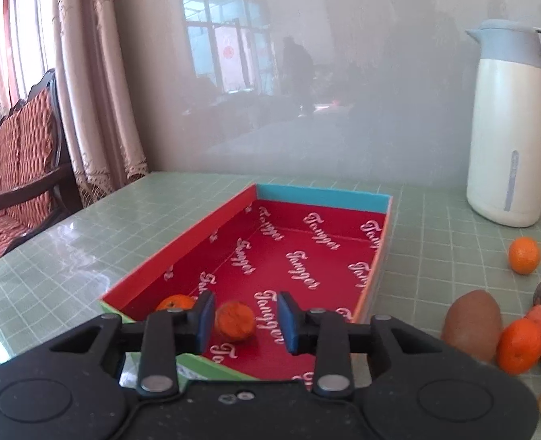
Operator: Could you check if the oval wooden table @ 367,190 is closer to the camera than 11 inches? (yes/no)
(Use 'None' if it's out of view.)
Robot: None
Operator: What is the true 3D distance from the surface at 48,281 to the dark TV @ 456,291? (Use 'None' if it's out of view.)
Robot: None
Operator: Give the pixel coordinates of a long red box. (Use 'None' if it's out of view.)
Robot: 334,235
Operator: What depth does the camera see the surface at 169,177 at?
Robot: 24.7 inches
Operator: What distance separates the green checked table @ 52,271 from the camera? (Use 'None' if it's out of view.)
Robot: 12.7 inches
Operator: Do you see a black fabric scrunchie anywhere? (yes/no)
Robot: no
